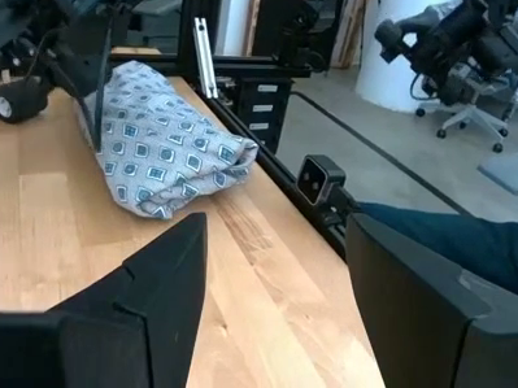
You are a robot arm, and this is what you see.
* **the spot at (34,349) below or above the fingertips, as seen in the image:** below
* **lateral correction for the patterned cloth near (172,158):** left
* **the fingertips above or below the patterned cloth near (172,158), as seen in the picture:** below
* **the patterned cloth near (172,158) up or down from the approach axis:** down
